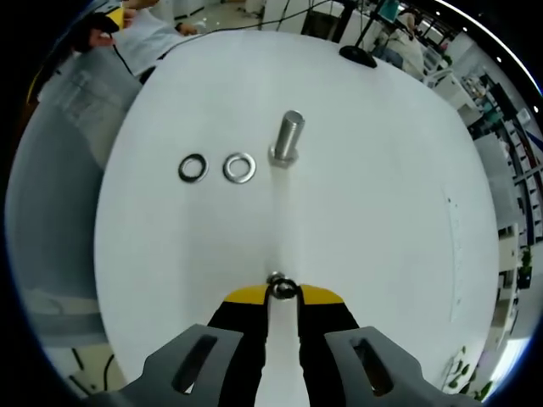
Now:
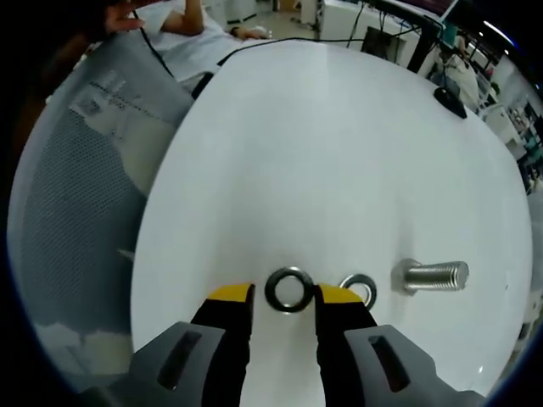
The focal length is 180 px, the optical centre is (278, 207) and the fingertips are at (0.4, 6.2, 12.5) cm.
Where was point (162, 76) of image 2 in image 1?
[122, 72]
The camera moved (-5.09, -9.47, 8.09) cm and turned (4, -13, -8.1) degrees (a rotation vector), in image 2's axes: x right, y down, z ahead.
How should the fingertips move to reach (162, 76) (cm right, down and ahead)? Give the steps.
Match in image 1: (122, 72)
Lens distortion: too large to triangulate
Depth: about 14.1 cm
Right of the camera: about -14.1 cm
Down from the camera: about -15.9 cm
Offset = (right, down, depth) - fingertips = (-14.1, -15.9, 14.1) - (0.4, 6.2, 12.5) = (-14.5, -22.1, 1.6) cm
Between the fingers? no
